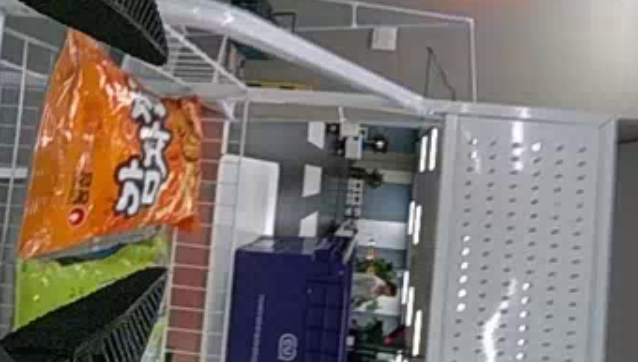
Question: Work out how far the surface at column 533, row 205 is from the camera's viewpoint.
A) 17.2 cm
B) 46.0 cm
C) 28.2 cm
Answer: B

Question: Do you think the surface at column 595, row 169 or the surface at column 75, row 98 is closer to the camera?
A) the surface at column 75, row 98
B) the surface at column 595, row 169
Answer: A

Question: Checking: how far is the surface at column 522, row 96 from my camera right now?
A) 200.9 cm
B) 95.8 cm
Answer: A

